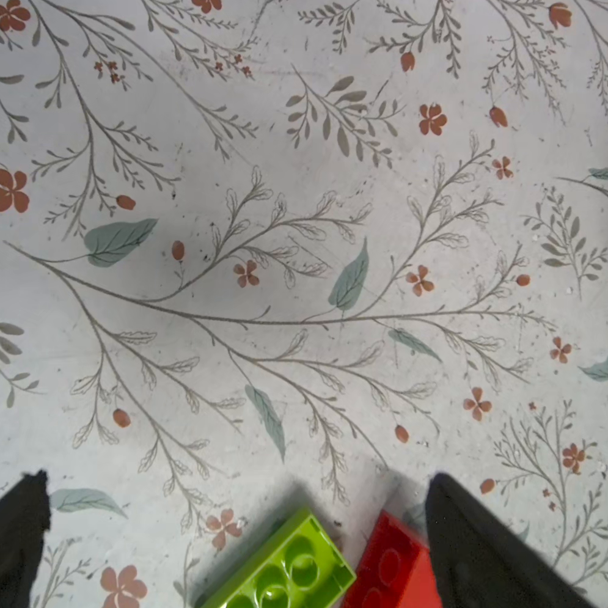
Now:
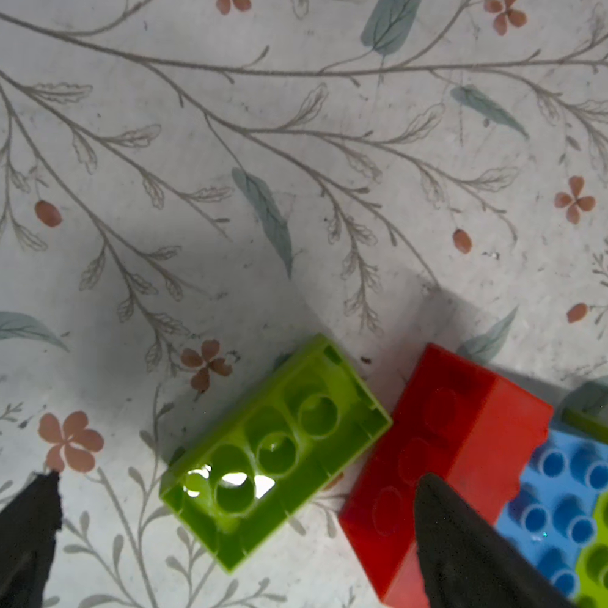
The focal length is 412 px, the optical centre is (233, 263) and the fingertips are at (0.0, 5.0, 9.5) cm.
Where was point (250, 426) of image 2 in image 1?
[256, 580]
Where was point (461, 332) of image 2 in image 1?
[405, 501]
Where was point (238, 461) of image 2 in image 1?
[247, 607]
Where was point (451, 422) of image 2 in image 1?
[395, 577]
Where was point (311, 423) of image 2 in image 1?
[299, 577]
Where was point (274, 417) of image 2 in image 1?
[272, 573]
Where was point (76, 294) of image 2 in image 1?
[136, 475]
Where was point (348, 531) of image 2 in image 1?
out of view
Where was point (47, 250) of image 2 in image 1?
[118, 444]
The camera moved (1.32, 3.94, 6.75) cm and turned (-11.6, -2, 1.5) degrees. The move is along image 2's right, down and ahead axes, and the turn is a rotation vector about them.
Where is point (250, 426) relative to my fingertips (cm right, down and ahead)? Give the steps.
Same point in image 1: (256, 580)
Lens distortion: small, but non-square pixels can throw off triangulation
Estimated depth: about 11.9 cm
Right of the camera: about 0.5 cm
Down from the camera: about 4.4 cm
Offset = (right, down, depth) - fingertips = (0.5, 4.4, 11.9) - (0.0, 5.0, 9.5) = (0.5, -0.6, 2.4) cm
Would the fingertips close on that exact spot? no
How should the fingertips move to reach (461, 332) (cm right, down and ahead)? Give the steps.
Same point in image 1: (405, 501)
Lens distortion: small, but non-square pixels can throw off triangulation
Estimated depth: about 13.6 cm
Right of the camera: about 7.5 cm
Down from the camera: about 2.1 cm
Offset = (right, down, depth) - fingertips = (7.5, 2.1, 13.6) - (0.0, 5.0, 9.5) = (7.5, -2.9, 4.1) cm
Would the fingertips close on that exact spot? no
